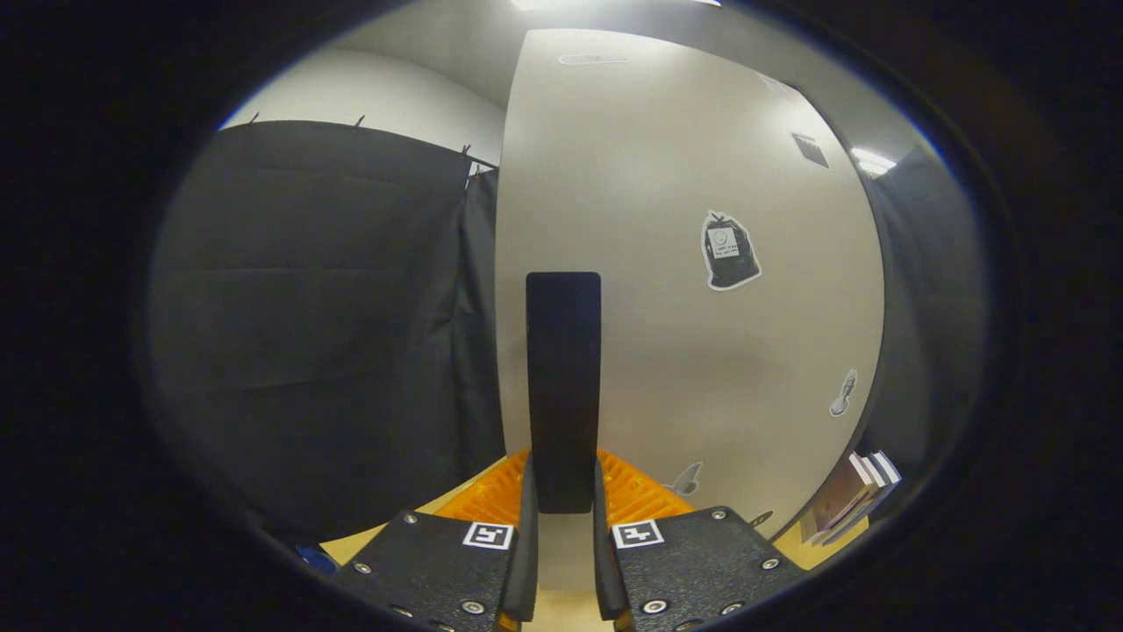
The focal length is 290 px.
### What's the grasp width for the black bar seen at 563,292? (in millimeters) Number only.
29

